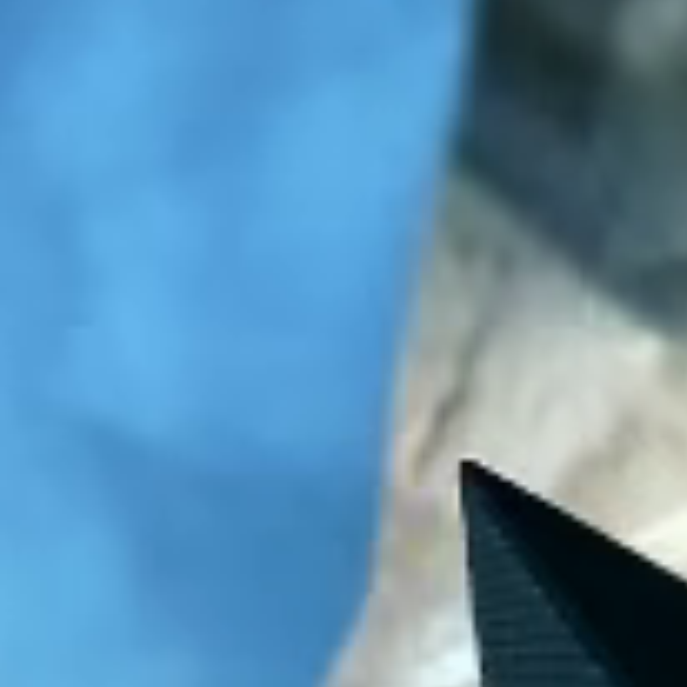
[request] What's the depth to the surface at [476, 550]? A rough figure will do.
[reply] 8 in
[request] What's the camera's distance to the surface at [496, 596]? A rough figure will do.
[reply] 7 in
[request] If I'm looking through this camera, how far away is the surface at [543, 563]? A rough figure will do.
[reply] 7 in
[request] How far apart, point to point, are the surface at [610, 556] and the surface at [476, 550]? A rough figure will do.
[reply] 1 in
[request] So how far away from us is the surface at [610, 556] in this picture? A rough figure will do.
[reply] 7 in
